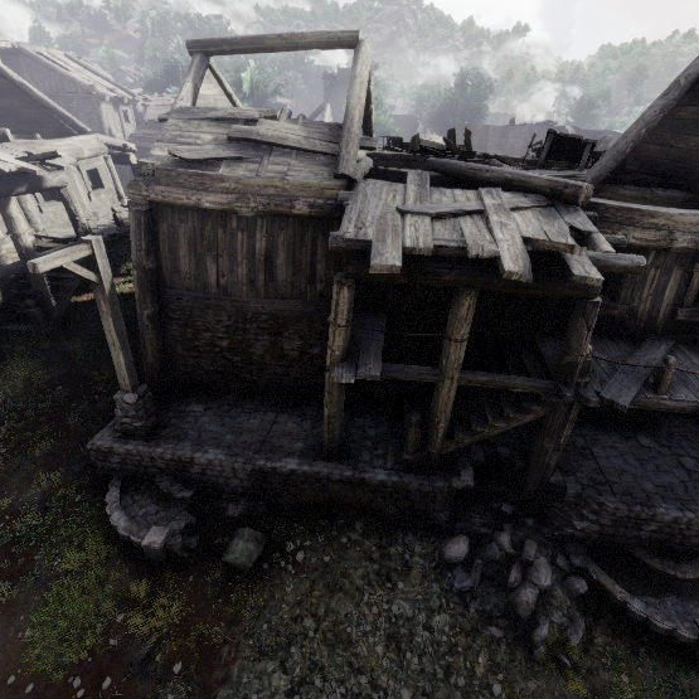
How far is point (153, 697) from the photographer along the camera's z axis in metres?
7.33

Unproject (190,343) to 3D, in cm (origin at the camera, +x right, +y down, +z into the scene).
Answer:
(-426, -20, 1104)

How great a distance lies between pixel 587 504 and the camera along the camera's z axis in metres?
8.63

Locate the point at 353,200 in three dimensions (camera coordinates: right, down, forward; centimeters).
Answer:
(9, -296, 787)

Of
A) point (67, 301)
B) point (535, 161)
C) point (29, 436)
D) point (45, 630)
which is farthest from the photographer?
point (67, 301)

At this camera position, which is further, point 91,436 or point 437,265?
point 91,436

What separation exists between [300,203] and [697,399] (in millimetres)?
9009

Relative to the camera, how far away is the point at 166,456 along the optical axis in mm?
9588

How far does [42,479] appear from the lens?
1045cm

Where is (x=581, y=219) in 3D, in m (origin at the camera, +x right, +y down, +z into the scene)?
(4.41, -2.48, 7.39)

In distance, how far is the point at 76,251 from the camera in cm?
764

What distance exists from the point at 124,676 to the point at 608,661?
876 centimetres

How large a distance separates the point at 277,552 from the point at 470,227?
786 cm

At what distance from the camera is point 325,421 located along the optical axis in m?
8.98

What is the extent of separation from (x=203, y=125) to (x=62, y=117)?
464 inches

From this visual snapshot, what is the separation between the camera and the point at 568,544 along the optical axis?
347 inches

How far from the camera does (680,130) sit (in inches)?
432

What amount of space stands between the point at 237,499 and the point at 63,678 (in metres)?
3.96

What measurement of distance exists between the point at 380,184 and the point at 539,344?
5.11m

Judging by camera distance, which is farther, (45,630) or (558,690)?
(45,630)

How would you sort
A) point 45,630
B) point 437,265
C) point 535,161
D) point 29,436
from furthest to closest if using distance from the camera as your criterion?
point 535,161 → point 29,436 → point 45,630 → point 437,265

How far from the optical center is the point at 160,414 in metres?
10.9

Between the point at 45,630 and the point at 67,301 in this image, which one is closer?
the point at 45,630
